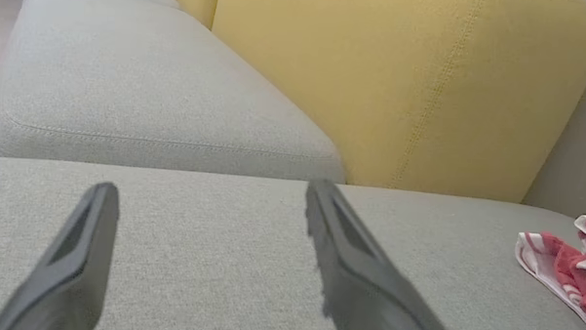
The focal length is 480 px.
Guess how far pixel 222,267 is from the lens. Report lengths in cm. Round it. Digits only.
Answer:
35
Pixel 571,208 or pixel 160,182, farther from camera?
Answer:
pixel 571,208
Camera-to-pixel 490,170 range, in cm? Round it. Digits only.
Answer:
84
So how far away from us is pixel 13,15 in this picture, in cm? Round it. Digits only.
Answer:
229
